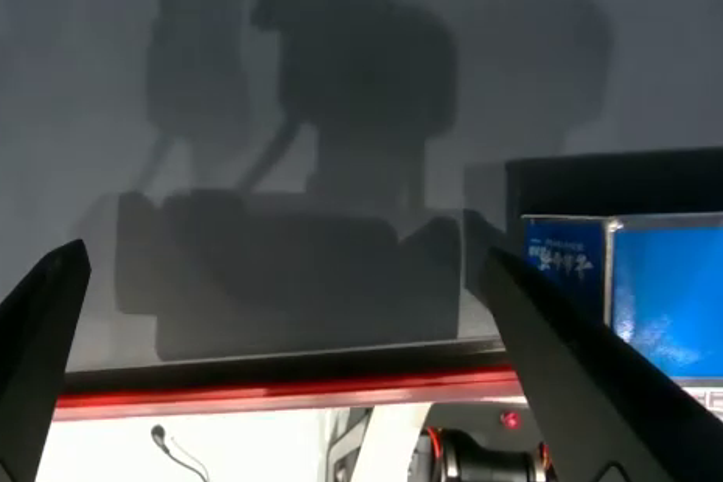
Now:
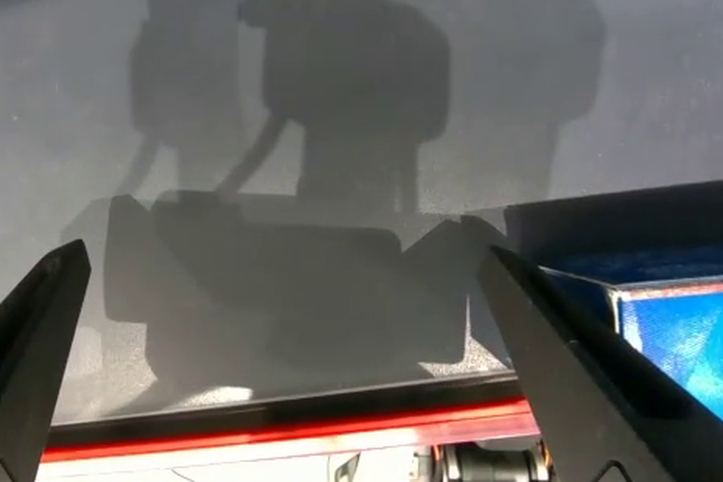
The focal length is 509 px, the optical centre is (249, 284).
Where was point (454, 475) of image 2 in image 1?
[453, 473]
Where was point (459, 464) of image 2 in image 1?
[458, 463]
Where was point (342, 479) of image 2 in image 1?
[340, 473]
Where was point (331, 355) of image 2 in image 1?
[392, 308]
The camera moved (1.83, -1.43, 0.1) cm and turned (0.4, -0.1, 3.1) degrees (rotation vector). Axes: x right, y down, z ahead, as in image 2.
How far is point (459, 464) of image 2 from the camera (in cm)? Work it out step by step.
Match in image 1: (458, 463)
Lens distortion: small
Without the rotation = (458, 463) rotated by (-0.4, 0.1, -3.1) degrees = (469, 455)
Disparity in x = 469 − 459 = 10 px
Pixels from centre = 469 − 249 = 220 px
Depth = (focal length × move right − pixels from centre × move ahead) ÷ disparity = (509 × 1.83 − 220 × 0.1) ÷ 10 = (931.47 − 22) ÷ 10 = 909.47 ÷ 10 = 90.9 cm
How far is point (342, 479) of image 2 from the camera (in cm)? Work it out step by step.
Match in image 1: (340, 473)
Lens distortion: small
Without the rotation = (340, 473) rotated by (-0.4, 0.1, -3.1) degrees = (351, 472)
Disparity in x = 351 − 342 = 9 px, too small to triangulate
Depth by eye ≈ 96.2 cm
